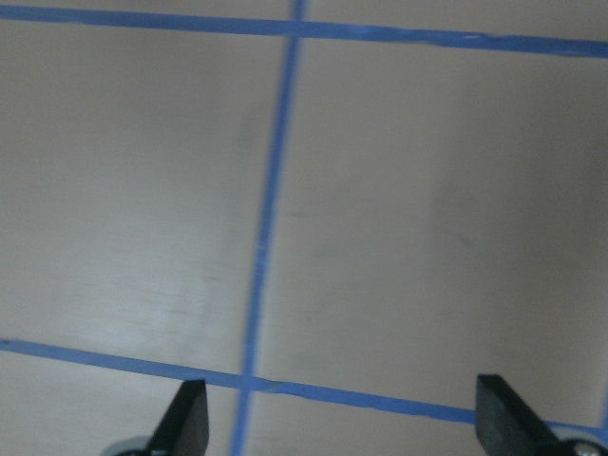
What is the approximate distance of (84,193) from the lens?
0.304 m

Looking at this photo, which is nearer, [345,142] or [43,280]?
[345,142]

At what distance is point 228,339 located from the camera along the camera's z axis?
1.005ft

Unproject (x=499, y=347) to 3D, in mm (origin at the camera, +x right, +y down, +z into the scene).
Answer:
(129, 80, 296)

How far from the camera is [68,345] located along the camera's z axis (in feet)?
1.029

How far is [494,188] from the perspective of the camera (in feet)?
0.942

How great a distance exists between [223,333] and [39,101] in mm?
204

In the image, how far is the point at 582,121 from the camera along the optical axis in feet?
0.920

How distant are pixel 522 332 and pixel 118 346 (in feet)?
0.911

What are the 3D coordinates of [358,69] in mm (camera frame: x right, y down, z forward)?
(34, -103, 286)

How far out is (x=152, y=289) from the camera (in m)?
0.307

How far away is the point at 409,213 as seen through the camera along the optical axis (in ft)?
0.958

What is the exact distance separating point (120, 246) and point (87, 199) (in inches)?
1.53

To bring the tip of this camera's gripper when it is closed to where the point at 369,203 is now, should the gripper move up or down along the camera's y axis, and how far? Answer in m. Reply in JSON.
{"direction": "up", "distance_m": 0.074}

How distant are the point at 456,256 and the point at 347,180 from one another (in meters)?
0.088

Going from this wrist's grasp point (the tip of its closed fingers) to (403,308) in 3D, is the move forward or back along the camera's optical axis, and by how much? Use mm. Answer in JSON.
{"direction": "forward", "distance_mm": 137}

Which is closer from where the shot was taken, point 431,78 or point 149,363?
point 431,78

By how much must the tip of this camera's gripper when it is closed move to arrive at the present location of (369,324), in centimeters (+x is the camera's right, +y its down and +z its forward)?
(3.1, 0.8, 14.0)

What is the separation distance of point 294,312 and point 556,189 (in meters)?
0.189

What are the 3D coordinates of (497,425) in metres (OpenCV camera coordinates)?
(0.056, 0.058, 0.129)

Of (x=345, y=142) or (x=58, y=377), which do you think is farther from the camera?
(x=58, y=377)

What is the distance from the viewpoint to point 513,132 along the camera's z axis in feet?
0.930

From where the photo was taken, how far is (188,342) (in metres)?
0.308

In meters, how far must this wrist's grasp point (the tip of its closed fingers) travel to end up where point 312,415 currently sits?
0.164

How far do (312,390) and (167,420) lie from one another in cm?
20.0
